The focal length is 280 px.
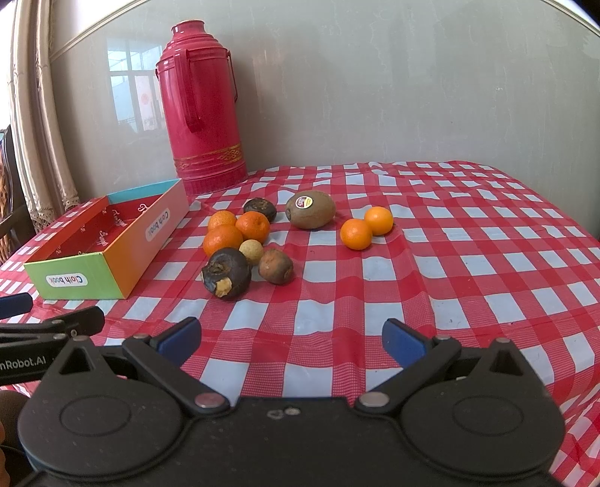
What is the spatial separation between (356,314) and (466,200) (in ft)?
0.973

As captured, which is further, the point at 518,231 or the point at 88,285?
the point at 518,231

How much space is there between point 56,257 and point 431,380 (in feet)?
1.444

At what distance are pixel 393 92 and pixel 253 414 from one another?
0.628 metres

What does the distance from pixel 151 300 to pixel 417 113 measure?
60.4cm

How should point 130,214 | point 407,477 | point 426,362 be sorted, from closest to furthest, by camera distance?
point 407,477
point 426,362
point 130,214

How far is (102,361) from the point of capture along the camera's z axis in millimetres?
63

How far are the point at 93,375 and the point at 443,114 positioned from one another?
685 millimetres

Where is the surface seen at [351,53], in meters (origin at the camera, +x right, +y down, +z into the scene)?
(0.123, -0.422, 0.466)

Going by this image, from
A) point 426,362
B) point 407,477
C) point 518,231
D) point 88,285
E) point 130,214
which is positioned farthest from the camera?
point 130,214

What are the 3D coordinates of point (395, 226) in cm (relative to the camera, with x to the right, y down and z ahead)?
(11.5, -3.2, 29.7)

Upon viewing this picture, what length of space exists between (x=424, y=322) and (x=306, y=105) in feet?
1.713

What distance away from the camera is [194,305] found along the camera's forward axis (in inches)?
9.11

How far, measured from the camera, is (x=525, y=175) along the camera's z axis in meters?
0.520

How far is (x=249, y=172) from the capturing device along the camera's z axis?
1.971 feet

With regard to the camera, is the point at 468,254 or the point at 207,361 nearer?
the point at 207,361

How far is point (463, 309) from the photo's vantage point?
0.607 ft

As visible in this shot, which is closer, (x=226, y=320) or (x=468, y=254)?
(x=226, y=320)

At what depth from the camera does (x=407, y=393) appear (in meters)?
0.058

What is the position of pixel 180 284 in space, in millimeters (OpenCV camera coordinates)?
(-113, 30, 264)

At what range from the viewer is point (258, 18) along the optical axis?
1.450 feet

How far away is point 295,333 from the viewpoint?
19.2 cm

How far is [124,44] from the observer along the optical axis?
0.471 metres
